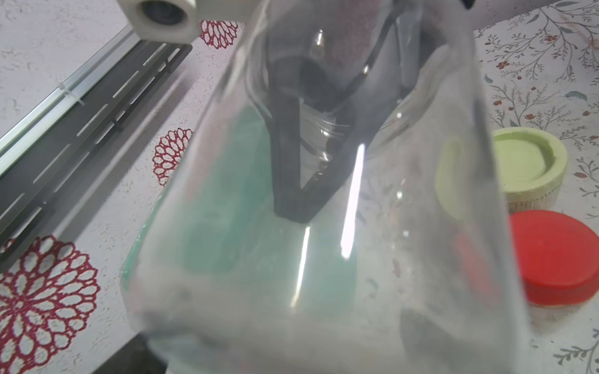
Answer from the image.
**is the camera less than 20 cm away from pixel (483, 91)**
no

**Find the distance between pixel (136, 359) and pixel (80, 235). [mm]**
about 492 mm

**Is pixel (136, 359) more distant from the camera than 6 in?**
no

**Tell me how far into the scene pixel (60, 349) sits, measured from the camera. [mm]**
about 385 mm

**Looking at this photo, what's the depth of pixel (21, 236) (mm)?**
about 318 mm

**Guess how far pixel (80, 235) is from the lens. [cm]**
about 42.1 cm

